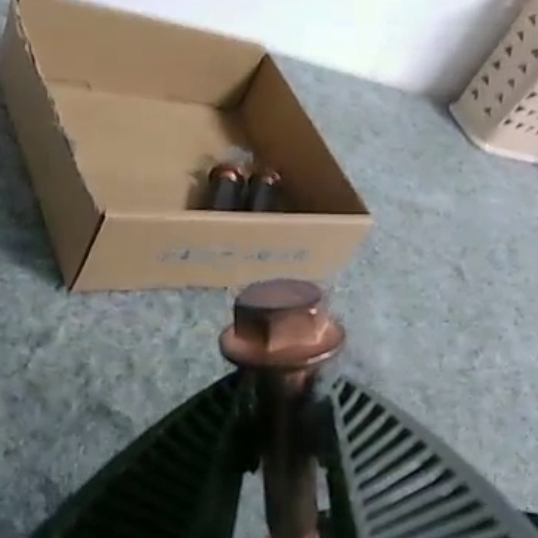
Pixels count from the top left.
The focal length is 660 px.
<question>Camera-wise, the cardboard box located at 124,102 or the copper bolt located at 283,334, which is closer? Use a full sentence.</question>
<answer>Of the cardboard box located at 124,102 and the copper bolt located at 283,334, the lower depth value goes to the copper bolt.</answer>
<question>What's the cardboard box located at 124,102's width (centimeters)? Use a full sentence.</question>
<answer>The cardboard box located at 124,102 measures 16.3 cm across.</answer>
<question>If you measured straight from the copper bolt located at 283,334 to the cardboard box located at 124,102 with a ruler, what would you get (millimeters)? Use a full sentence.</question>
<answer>Going straight from the copper bolt located at 283,334 to the cardboard box located at 124,102 covers 321 mm.</answer>
